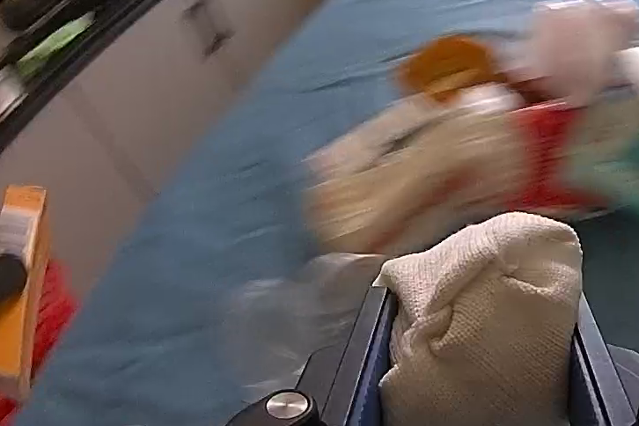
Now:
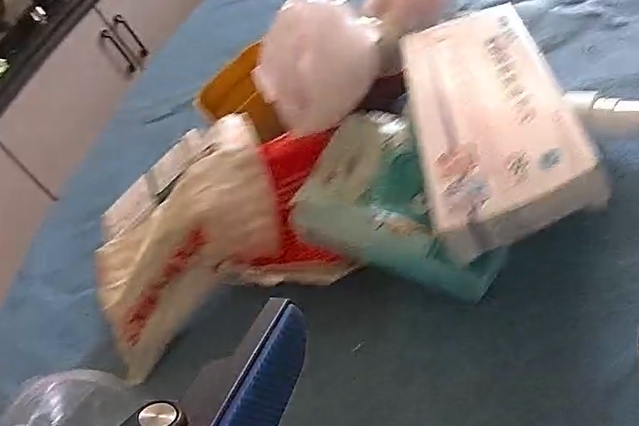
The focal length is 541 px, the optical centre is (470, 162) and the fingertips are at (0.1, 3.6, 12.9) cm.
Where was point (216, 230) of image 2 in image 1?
[480, 174]
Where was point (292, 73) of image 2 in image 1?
[568, 58]
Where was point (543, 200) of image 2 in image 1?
out of view
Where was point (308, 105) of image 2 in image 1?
[582, 84]
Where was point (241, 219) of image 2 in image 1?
[501, 168]
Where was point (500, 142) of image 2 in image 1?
out of view
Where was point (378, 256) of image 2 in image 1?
[633, 201]
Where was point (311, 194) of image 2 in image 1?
[577, 151]
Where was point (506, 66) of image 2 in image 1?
out of view
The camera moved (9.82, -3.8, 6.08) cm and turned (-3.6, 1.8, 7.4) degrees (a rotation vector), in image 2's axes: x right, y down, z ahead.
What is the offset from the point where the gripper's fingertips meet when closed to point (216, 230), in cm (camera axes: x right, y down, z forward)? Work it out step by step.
In image 1: (480, 174)
Lens distortion: too large to triangulate
Estimated depth ≈ 19.9 cm
Right of the camera ≈ -10.2 cm
Down from the camera ≈ 2.7 cm
Offset = (right, down, depth) - fingertips = (-10.2, 2.7, 19.9) - (0.1, 3.6, 12.9) = (-10.3, -0.9, 7.0) cm
Would closing now pinch that exact spot? no
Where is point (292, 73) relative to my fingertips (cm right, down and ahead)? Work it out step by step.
In image 1: (568, 58)
Lens distortion: small
With the camera's turn undone = (568, 58) rotated by (3.6, -1.8, -7.4) degrees = (535, 12)
Shift in x = 535 - 292 = 243 px
Pixels from centre = 535 - 470 = 65 px
Depth = (focal length × move right - pixels from centre × move ahead) / shift = (541 × 9.82 - 65 × 6.08) / 243 = (5312.62 - 395.2) / 243 = 4917.42 / 243 = 20.2 cm
Right of the camera ≈ -7.0 cm
Down from the camera ≈ -3.5 cm
Offset = (right, down, depth) - fingertips = (-7.0, -3.5, 20.2) - (0.1, 3.6, 12.9) = (-7.1, -7.1, 7.3) cm
Would closing now pinch that exact spot? no
